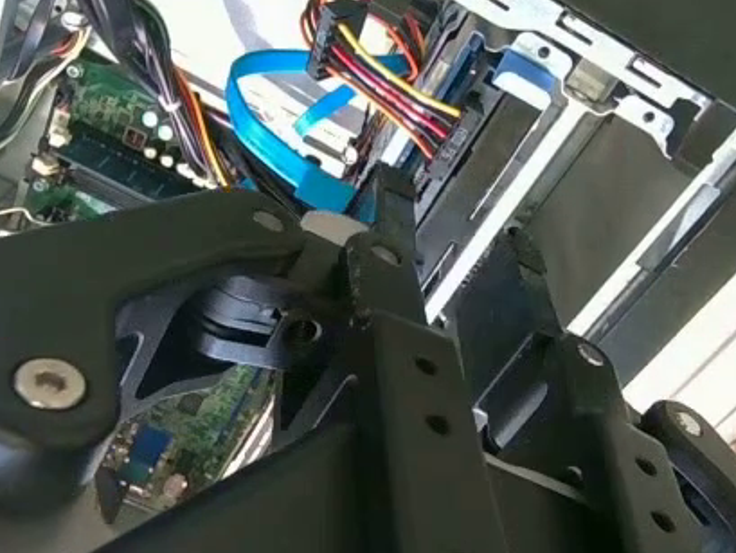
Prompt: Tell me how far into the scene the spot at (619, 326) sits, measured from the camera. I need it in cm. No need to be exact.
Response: 22 cm.

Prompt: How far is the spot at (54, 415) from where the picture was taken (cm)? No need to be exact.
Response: 7 cm.

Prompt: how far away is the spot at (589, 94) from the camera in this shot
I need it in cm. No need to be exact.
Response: 21 cm.

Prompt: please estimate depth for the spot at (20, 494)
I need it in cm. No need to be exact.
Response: 7 cm.

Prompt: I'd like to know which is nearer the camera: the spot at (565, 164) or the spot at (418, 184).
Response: The spot at (418, 184).

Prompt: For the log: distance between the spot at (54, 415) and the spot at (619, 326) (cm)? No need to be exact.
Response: 19 cm.

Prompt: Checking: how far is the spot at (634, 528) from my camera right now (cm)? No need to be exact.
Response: 8 cm.

